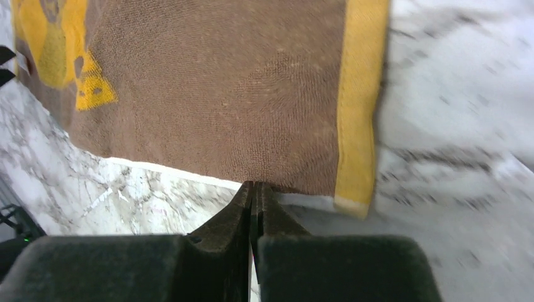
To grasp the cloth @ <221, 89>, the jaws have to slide left.
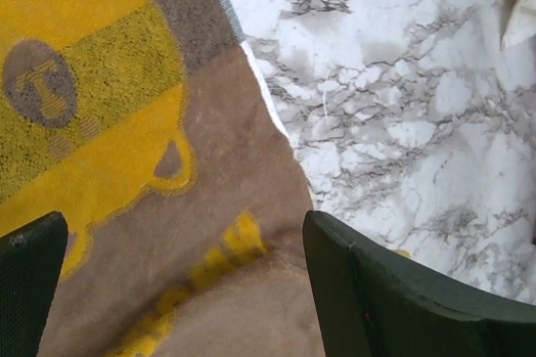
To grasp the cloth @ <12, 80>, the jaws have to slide left.
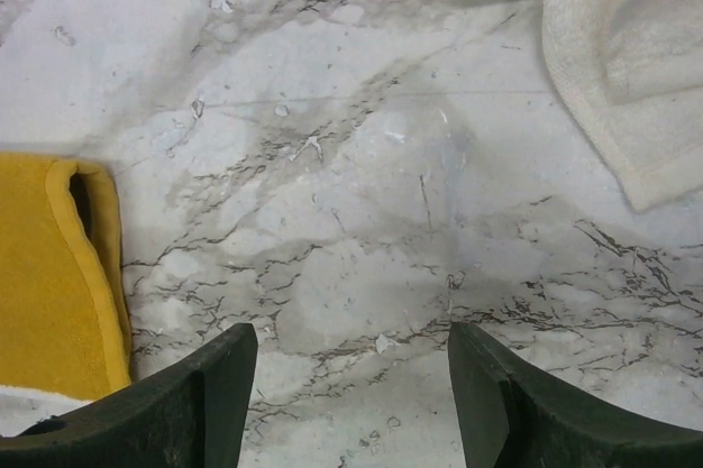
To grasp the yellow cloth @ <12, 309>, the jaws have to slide left.
